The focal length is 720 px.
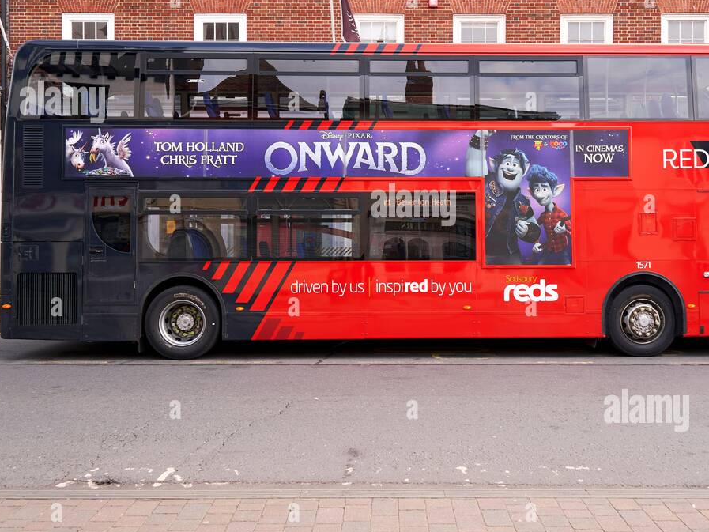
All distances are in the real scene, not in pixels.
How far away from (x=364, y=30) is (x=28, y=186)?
9.14m

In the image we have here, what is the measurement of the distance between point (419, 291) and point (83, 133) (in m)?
4.98

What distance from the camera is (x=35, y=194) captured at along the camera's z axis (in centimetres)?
997

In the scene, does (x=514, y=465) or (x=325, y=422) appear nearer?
(x=514, y=465)

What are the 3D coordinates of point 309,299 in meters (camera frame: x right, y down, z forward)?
(-0.60, 0.46, 9.93)

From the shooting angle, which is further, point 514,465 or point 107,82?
point 107,82

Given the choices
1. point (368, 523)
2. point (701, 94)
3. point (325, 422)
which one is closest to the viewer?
point (368, 523)

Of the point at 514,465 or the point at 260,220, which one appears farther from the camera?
the point at 260,220

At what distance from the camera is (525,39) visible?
1610cm

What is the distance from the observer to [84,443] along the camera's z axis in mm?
6026

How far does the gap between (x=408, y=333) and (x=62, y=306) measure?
467 cm

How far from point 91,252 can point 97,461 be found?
502cm

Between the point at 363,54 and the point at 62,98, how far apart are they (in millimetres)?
4080

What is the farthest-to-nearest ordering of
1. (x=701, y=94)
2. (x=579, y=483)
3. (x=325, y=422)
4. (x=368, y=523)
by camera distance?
(x=701, y=94) → (x=325, y=422) → (x=579, y=483) → (x=368, y=523)

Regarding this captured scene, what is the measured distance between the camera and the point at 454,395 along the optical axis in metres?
7.48

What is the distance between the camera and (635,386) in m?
7.71

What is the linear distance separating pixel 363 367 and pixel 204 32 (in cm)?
1069

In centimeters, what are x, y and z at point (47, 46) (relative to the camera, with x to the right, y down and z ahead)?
(-411, -295, 993)

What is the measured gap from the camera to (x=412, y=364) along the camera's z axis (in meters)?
9.49

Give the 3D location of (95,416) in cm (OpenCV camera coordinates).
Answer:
(-238, 138, 691)

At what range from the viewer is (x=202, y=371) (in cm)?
912

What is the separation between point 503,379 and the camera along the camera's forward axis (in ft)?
27.2

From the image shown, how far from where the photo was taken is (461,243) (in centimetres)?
979
